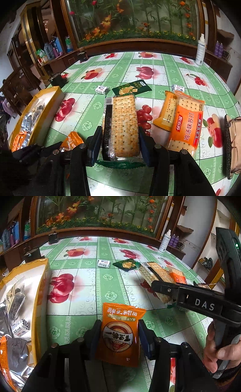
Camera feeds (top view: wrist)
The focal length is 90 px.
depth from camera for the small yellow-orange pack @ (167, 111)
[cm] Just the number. 15.8
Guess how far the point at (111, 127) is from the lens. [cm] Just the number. 11.2
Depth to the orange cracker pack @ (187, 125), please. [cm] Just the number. 11.5
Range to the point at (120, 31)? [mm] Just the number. 918
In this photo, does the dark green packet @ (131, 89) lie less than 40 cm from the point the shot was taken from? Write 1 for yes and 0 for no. 1
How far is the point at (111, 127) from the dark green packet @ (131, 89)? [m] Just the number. 0.141
